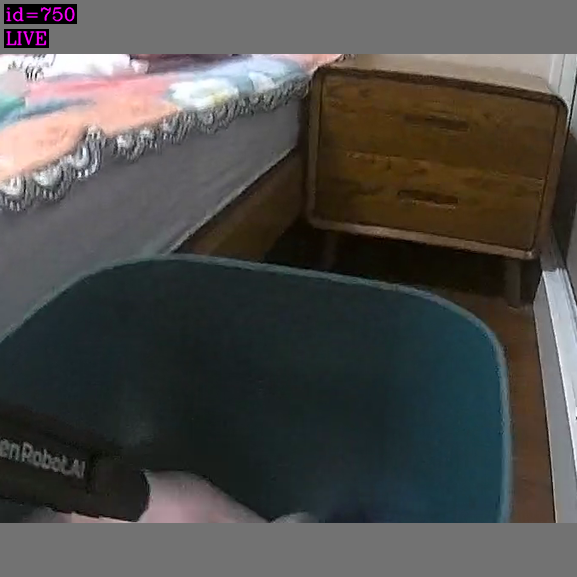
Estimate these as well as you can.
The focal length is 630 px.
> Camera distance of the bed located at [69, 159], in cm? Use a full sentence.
Relative to the camera, the bed located at [69, 159] sits at a depth of 53.0 cm.
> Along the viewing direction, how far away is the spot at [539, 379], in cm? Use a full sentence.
From the lens, the spot at [539, 379] is about 102.1 cm away.
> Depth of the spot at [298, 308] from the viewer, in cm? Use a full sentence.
The estimated depth of the spot at [298, 308] from the camera is 33.8 cm.
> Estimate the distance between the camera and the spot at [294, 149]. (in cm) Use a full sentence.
In this image, the depth of the spot at [294, 149] is roughly 124.7 cm.
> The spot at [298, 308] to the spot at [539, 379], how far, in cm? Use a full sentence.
Between the spot at [298, 308] and the spot at [539, 379], the distance is 81.5 cm.
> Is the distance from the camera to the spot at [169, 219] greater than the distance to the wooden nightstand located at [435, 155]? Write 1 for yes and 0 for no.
0
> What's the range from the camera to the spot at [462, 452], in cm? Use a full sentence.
In this image, the depth of the spot at [462, 452] is roughly 28.7 cm.
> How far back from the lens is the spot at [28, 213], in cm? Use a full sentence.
The spot at [28, 213] lies at roughly 47.1 cm from the camera.
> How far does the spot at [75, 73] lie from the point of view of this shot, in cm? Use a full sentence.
The spot at [75, 73] appears at a camera distance of 87.3 cm.
